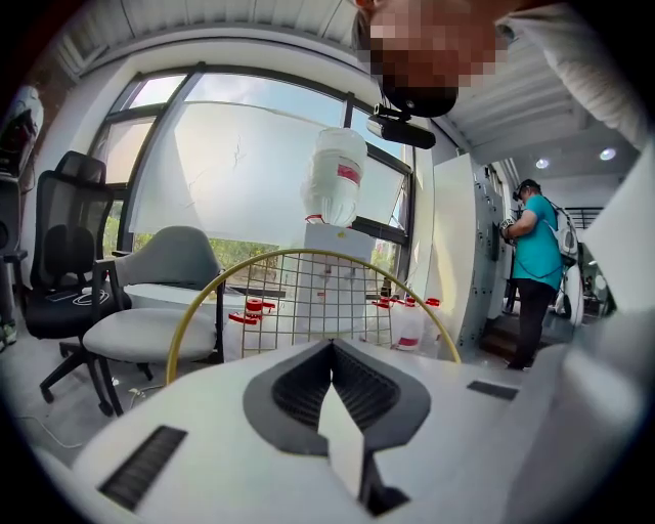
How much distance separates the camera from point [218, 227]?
Approx. 94.1 centimeters.
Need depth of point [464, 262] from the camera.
Approx. 97.0 centimeters.
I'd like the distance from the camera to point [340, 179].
Approx. 56.5 centimeters.
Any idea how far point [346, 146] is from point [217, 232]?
Approx. 97.8 centimeters.
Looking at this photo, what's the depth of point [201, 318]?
Approx. 46.8 centimeters.
